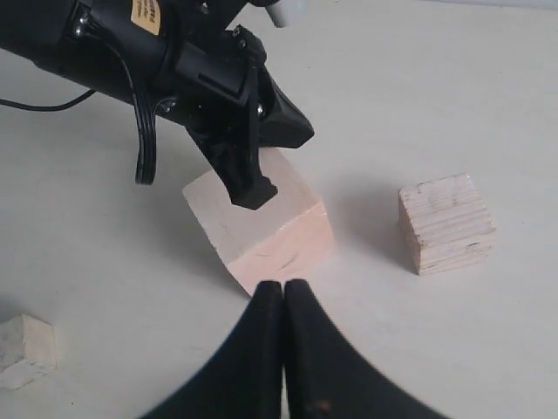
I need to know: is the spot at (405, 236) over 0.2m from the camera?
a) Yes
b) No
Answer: a)
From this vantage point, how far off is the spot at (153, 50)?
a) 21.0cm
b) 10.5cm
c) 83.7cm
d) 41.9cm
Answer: a)
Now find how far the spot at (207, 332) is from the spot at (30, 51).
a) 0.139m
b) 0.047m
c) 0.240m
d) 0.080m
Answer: c)
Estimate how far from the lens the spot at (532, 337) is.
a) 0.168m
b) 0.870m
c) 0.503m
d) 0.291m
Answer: d)
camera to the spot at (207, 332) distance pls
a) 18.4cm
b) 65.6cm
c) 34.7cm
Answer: c)
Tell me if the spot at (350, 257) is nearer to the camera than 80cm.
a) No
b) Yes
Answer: b)
